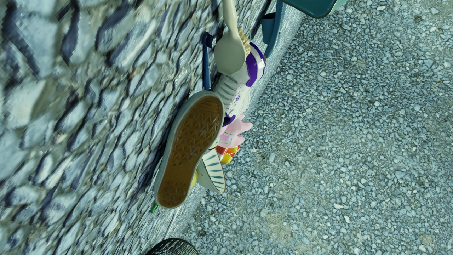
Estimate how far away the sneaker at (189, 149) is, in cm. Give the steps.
Edges: (212, 92), (163, 207)
True size across the line of sight ≈ 23.5 cm
Apparent size = sqrt((212 - 163)^2 + (207 - 92)^2) = 125 px
Focal length ≈ 320 px
Distance = focal length * true size / apparent size = 320 * 23.5 / 125 = 60.2 cm
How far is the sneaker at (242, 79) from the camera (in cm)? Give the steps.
Edges: (260, 50), (222, 125)
True size across the line of sight ≈ 18.7 cm
Apparent size = sqrt((260 - 222)^2 + (125 - 50)^2) = 84 px
Distance = focal length * true size / apparent size = 320 * 18.7 / 84 = 71.2 cm
